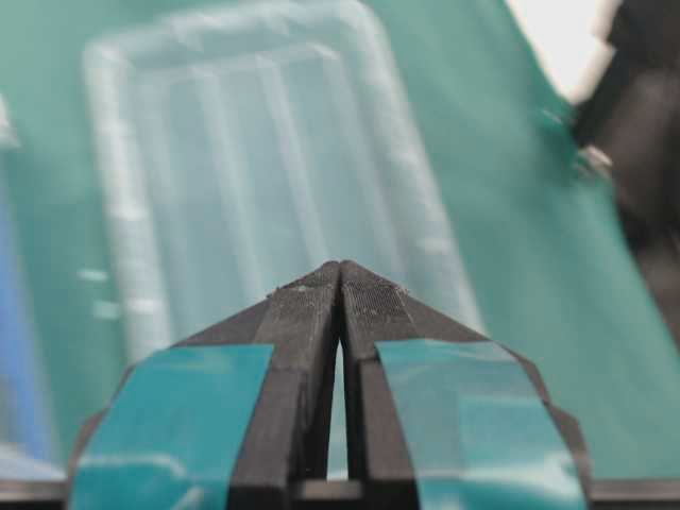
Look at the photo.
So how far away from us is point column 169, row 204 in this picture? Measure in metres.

0.433 m, roughly.

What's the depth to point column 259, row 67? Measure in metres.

About 0.476 m.

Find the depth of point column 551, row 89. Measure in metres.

About 0.478 m from the camera.

